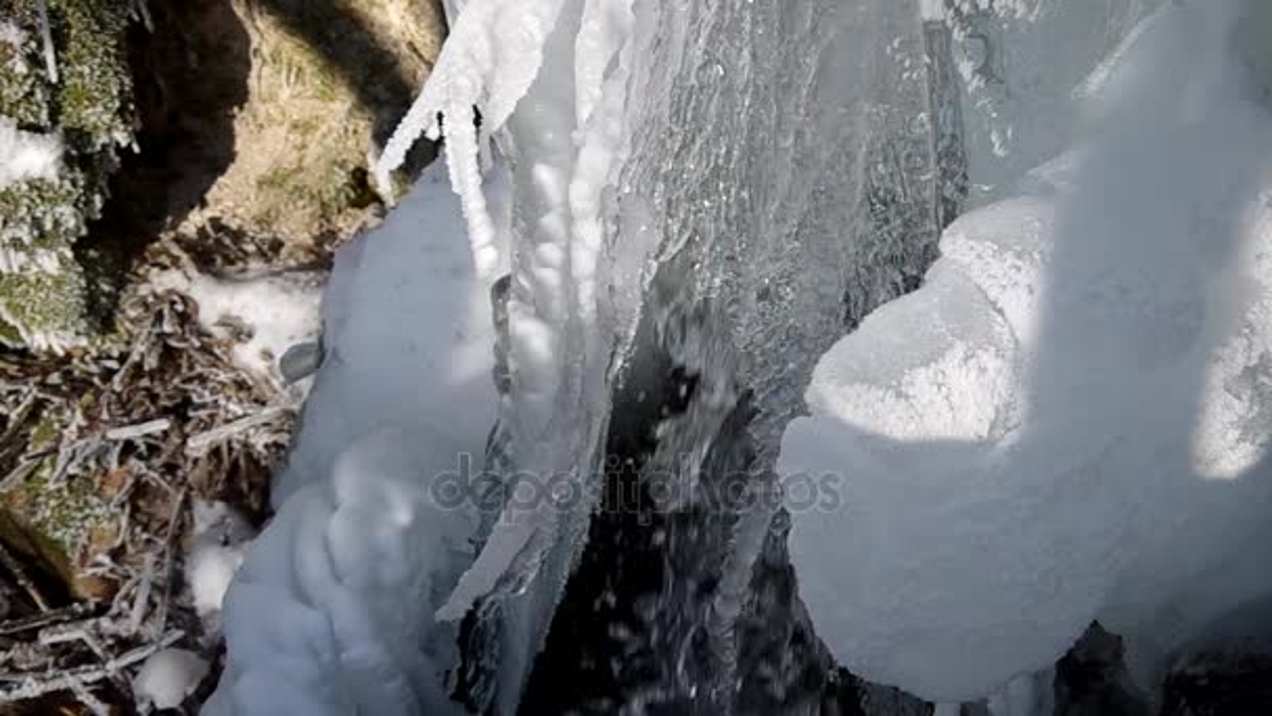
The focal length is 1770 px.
Prompt: Next: overall length of the twig at column 231, row 430. Roughly is fine. Answer in a sentence.
Response: The longest side of the twig at column 231, row 430 is approximately 14 centimetres.

Prompt: To pick up the twig at column 231, row 430, how wide is it across? Roughly is fine. Answer in a sentence.
Response: The twig at column 231, row 430 is approximately 2 centimetres in width.

Prompt: The twig at column 231, row 430 is how far from the camera? Roughly is fine. Answer in a sentence.
Response: Relative to the camera, the twig at column 231, row 430 sits at a depth of 233 centimetres.

